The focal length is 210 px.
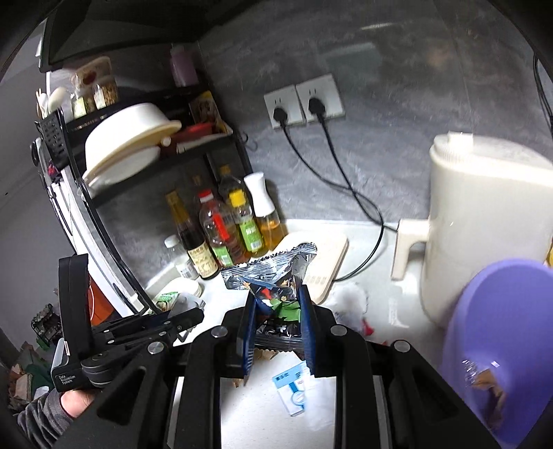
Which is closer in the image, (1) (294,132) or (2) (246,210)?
(1) (294,132)

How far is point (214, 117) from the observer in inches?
19.08

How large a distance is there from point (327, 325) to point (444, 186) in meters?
0.207

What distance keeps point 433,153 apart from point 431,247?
0.419 feet

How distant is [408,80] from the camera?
0.246 metres

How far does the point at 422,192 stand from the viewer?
0.353 meters

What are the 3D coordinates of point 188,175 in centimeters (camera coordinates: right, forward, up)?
(-26.5, 58.6, 18.5)

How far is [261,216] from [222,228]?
105mm

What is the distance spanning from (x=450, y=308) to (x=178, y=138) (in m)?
0.561

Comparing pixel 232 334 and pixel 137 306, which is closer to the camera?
pixel 232 334

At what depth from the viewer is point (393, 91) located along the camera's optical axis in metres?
0.276

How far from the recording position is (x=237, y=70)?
15.94 inches

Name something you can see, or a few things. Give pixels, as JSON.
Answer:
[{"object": "crumpled foil snack wrapper", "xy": [273, 273]}]

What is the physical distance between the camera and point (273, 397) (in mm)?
240

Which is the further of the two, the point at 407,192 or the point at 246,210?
the point at 246,210

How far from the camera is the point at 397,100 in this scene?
28.2 centimetres

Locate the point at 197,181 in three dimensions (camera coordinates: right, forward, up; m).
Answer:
(-0.221, 0.553, 0.155)

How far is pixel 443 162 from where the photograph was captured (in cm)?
16.5
